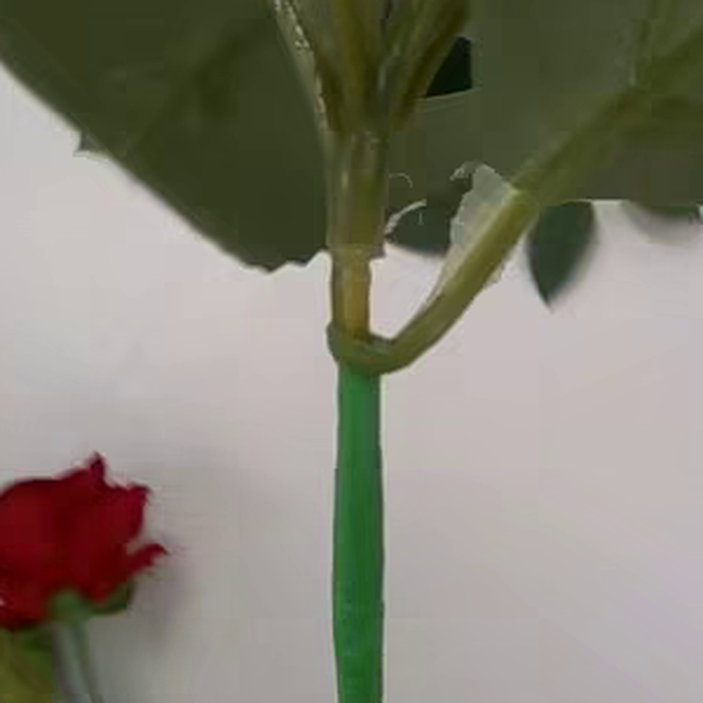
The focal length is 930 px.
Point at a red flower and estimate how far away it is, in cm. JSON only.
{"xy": [29, 544], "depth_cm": 37.3}
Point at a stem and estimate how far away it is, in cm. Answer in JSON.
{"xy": [76, 629], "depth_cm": 41.8}
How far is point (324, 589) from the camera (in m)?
0.417
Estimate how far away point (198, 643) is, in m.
0.418
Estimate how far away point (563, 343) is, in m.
0.437
